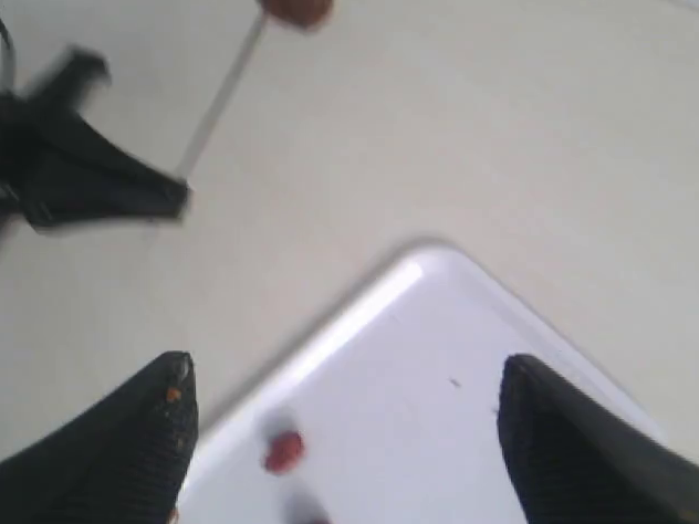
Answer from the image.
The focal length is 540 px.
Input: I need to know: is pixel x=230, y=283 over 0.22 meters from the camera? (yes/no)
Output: Yes.
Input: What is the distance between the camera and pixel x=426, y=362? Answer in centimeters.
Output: About 33.7 centimeters.
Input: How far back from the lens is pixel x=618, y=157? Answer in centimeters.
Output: About 34.0 centimeters.
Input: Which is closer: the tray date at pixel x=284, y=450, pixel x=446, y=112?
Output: The tray date at pixel x=284, y=450.
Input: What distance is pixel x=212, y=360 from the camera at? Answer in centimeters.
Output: About 40.1 centimeters.
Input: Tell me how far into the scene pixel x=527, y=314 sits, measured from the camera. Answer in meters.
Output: About 0.321 meters.
